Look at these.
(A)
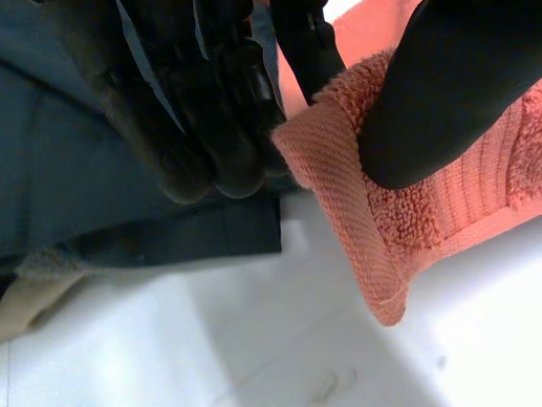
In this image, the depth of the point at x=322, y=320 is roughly 22.7 centimetres.
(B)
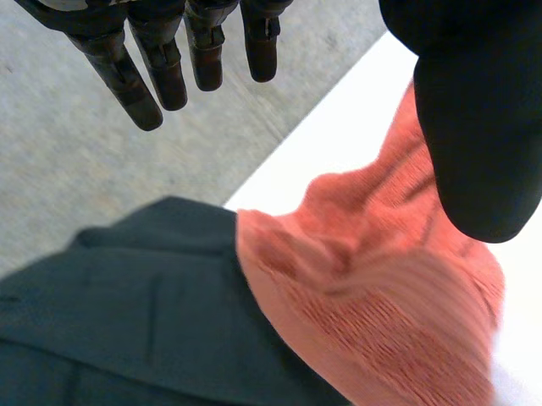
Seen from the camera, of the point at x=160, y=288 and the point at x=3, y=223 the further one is the point at x=3, y=223.
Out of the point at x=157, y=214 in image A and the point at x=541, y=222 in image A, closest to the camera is the point at x=541, y=222 in image A.
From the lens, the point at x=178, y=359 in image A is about 25.1 centimetres away.
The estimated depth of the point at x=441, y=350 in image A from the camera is 19.2 centimetres.
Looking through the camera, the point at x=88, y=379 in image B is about 19.7 centimetres away.
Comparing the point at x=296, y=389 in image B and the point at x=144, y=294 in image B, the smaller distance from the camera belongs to the point at x=296, y=389 in image B.
